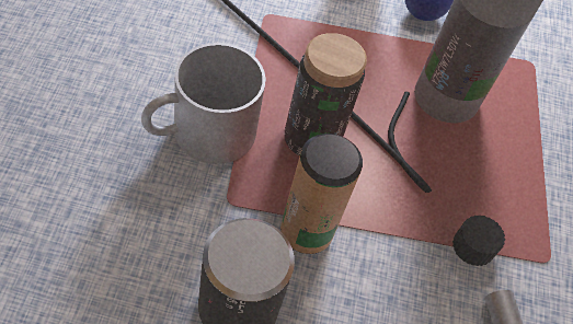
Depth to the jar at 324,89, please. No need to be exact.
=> 26 in
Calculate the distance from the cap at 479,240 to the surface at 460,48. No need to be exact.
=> 8 in
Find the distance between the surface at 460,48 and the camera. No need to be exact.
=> 29 in
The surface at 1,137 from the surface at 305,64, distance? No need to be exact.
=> 13 in
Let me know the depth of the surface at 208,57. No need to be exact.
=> 29 in
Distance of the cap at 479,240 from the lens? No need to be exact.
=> 28 in
